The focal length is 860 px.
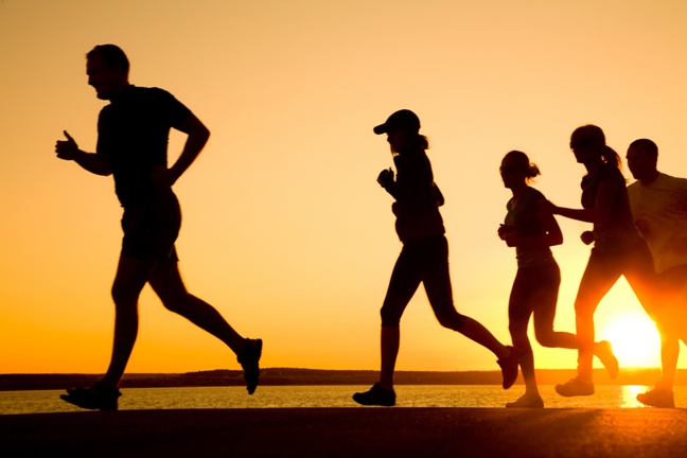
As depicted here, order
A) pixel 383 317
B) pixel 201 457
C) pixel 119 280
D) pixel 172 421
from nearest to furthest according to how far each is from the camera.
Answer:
pixel 201 457, pixel 172 421, pixel 119 280, pixel 383 317

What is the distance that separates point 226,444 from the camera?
3.89m

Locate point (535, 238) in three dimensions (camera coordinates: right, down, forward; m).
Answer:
(1.65, 0.08, 7.43)

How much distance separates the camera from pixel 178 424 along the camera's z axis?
4.68m

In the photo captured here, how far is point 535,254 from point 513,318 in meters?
0.60

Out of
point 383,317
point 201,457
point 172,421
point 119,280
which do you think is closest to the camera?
point 201,457

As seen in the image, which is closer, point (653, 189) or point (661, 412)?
point (661, 412)

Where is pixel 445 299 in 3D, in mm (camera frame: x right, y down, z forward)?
(824, 568, 6965)

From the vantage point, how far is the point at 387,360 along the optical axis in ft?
22.4

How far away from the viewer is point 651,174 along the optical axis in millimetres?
7852

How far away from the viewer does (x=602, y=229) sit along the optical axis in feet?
23.8

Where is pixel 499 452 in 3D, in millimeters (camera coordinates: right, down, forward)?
(664, 947, 3672)

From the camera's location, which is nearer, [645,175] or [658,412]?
[658,412]

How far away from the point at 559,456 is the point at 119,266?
3329mm

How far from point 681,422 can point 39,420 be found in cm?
364

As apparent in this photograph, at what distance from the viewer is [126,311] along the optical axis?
5758mm

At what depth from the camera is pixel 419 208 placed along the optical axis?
271 inches

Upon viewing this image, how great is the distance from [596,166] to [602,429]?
3418 millimetres

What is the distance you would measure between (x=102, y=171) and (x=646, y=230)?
4.76 m

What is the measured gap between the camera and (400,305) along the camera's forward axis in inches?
272

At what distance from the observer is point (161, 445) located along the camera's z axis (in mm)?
3861

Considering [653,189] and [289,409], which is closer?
[289,409]

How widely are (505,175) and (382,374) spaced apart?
2.19 m
